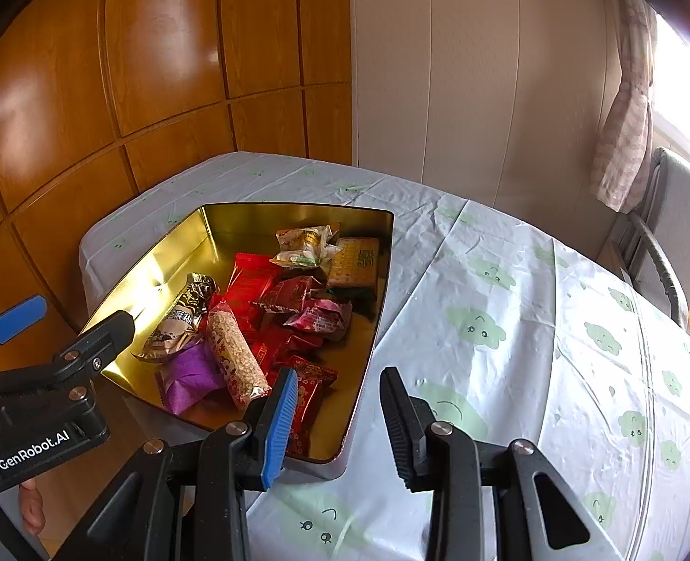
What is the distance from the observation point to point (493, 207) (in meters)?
1.218

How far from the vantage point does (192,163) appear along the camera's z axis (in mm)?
759

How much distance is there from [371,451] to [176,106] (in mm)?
934

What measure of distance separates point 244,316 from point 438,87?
4.283 ft

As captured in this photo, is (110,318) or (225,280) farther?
(225,280)

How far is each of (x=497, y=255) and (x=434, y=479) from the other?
342 mm

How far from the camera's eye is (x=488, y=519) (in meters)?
0.121

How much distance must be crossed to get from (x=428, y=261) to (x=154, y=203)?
1.899ft

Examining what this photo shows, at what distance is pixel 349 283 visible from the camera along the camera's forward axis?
0.274m

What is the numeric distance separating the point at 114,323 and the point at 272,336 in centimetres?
13.9

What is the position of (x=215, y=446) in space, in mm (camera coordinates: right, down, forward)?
(-35, 45, 62)

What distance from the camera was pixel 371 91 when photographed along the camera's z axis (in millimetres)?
1203

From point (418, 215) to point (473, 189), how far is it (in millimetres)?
1027

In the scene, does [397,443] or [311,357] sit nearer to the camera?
[397,443]

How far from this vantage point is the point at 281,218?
1.174ft

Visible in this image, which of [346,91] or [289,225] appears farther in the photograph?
[346,91]

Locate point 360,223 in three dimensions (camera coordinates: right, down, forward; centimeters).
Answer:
(1.9, -6.9, 33.6)

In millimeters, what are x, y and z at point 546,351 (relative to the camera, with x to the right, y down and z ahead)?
(204, 68, 227)

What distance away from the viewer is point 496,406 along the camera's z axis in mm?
190

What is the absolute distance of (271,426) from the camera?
7.4cm

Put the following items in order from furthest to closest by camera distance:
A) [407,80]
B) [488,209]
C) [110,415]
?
[407,80] → [488,209] → [110,415]

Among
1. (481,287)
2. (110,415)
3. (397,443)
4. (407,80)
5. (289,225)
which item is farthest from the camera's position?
(407,80)

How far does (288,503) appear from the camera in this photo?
0.462ft
